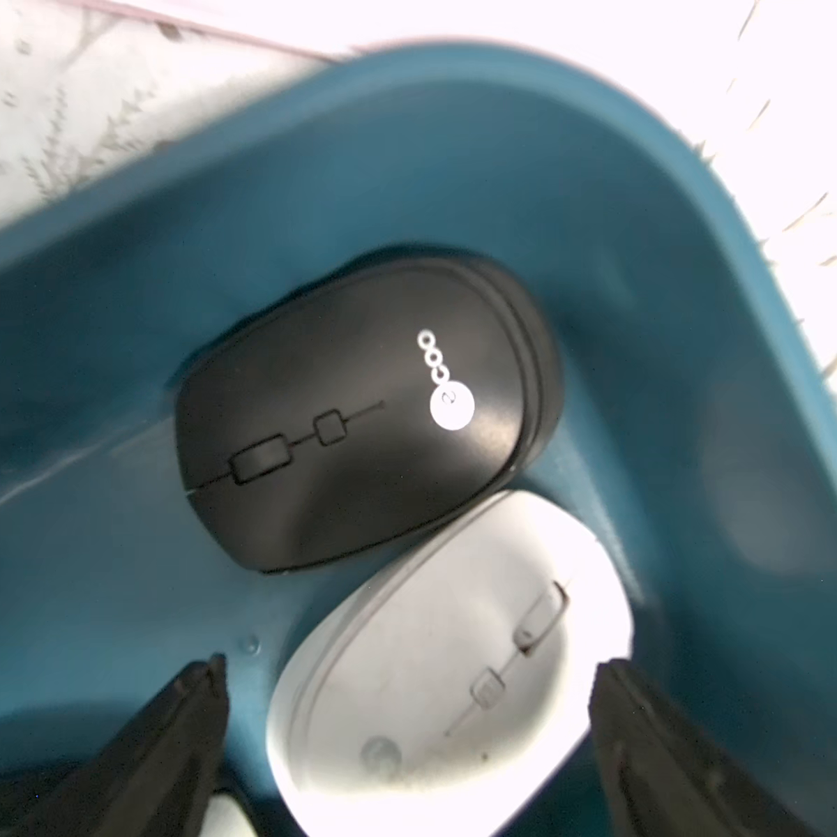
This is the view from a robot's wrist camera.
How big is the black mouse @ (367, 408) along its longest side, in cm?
About 9.1 cm.
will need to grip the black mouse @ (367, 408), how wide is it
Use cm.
About 5.7 cm.
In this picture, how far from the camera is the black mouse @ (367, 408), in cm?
About 10.2 cm.
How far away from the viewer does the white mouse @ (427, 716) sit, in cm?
About 9.9 cm.
